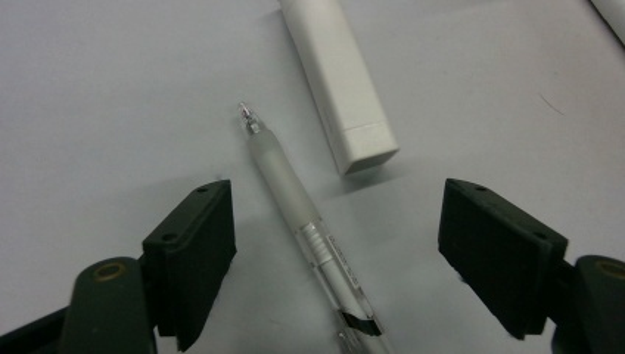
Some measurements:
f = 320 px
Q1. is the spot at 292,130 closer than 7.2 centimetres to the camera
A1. No.

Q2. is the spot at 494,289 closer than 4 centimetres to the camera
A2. No.

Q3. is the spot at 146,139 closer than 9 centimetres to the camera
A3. No.

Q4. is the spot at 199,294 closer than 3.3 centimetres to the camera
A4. No.

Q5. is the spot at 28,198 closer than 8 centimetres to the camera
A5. No.

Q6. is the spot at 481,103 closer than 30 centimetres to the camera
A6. Yes.

